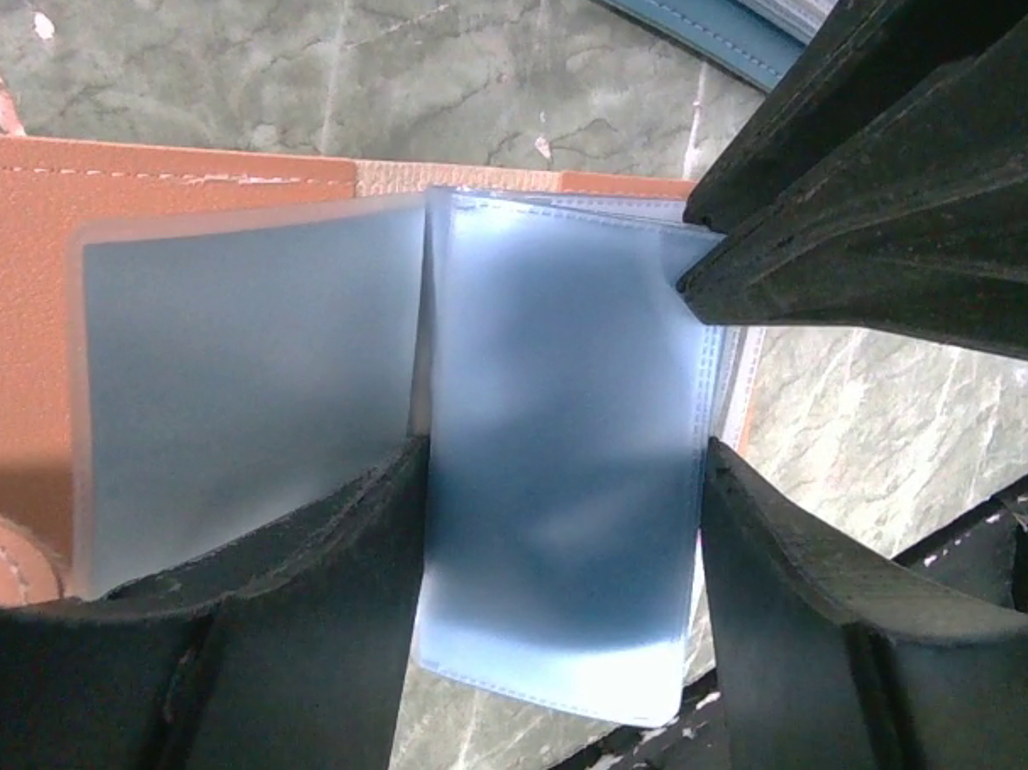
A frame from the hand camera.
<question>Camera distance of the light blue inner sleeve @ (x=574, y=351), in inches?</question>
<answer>5.0</answer>
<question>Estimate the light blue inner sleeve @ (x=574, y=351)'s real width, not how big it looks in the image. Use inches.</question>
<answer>1.9</answer>
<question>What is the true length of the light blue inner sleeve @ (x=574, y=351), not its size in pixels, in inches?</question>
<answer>3.7</answer>
